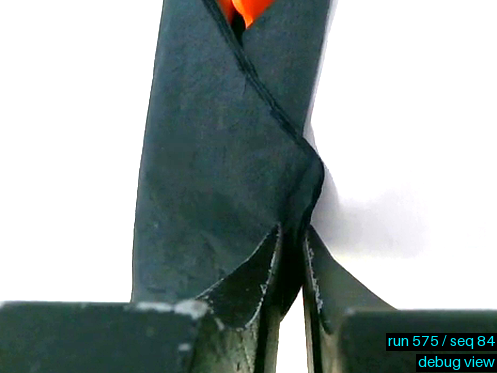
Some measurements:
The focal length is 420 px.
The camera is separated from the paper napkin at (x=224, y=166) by 6.0in.
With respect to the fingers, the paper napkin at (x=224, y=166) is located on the left.
